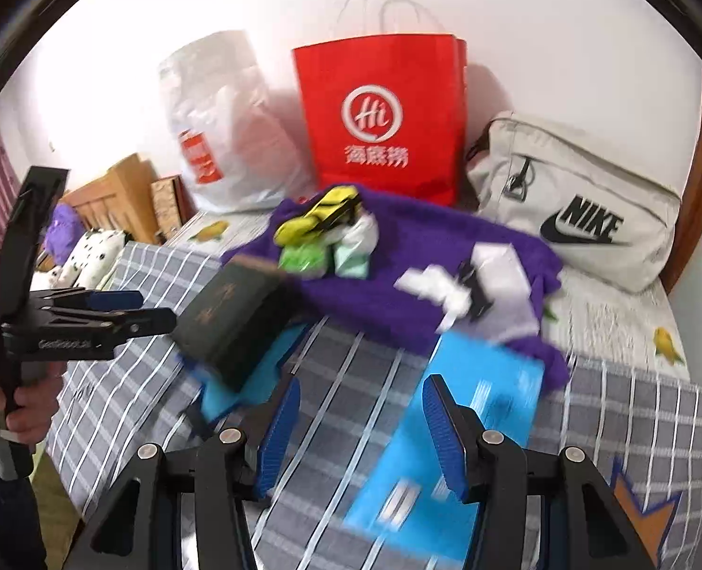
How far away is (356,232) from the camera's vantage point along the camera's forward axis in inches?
12.91

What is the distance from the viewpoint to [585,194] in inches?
10.43

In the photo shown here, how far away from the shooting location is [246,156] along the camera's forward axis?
15.61 inches

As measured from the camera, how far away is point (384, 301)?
302mm

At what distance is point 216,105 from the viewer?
0.337 meters

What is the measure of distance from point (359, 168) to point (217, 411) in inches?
14.86

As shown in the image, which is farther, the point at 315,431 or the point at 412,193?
the point at 412,193

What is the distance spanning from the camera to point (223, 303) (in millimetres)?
252

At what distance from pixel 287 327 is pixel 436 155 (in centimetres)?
29.2

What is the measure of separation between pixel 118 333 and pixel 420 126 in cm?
38.7

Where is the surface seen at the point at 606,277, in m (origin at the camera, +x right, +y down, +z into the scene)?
(0.352, -0.018, 0.287)

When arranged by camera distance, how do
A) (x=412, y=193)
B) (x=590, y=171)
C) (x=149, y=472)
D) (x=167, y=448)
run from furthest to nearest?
(x=412, y=193) → (x=590, y=171) → (x=167, y=448) → (x=149, y=472)

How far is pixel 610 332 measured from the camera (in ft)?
0.786

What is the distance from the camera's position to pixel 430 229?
0.387 meters

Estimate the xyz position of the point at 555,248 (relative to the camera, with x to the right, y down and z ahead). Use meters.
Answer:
(0.266, -0.053, 0.310)

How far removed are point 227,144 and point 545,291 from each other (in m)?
0.466

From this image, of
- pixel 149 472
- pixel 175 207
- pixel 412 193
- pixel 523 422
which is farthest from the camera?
pixel 175 207

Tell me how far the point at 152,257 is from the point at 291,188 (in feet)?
0.889

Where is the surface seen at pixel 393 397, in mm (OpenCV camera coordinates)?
(36, 96, 234)

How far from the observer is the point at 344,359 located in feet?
0.872

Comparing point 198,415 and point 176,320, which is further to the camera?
point 198,415

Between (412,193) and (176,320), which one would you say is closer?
(176,320)

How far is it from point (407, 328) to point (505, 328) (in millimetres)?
88
